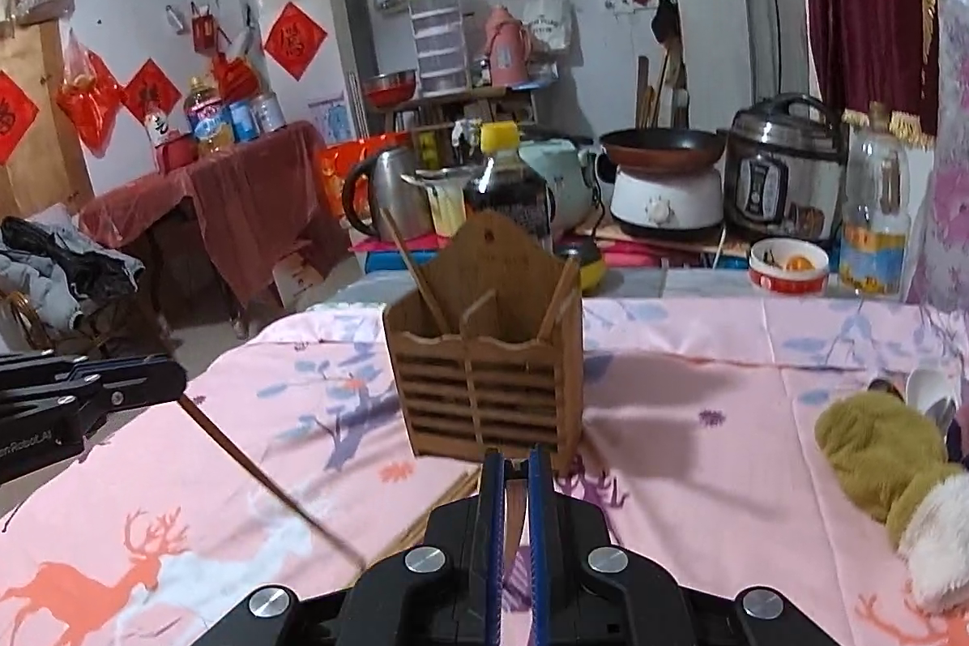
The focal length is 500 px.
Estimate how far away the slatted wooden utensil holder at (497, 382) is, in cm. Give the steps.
Real size ≈ 19.8 cm
Opposite edges: (483, 213), (483, 458)
Apparent size = 458 − 213 = 245 px
Depth = focal length × real size / apparent size = 500 × 19.8 / 245 = 40.4 cm
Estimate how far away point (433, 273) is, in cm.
41.7
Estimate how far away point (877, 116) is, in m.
0.50
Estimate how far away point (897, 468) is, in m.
0.26
